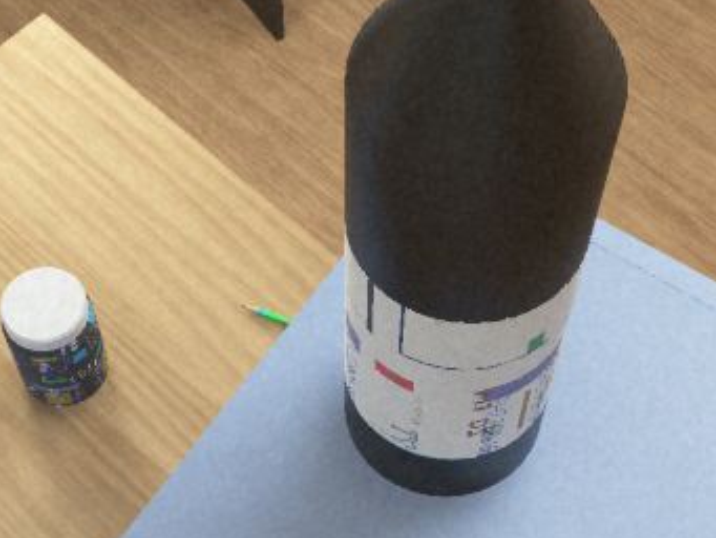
- the camera and the point at (551, 354) less than 800 millimetres apart? Yes or no?
- Yes
- how far is it the jar at (53, 337) to the bottle at (473, 185)
In millimeters, please.
- Approximately 662 millimetres
- Give the depth of the bottle at (473, 185) relative to the camera. In millimeters, please.
- Approximately 468 millimetres
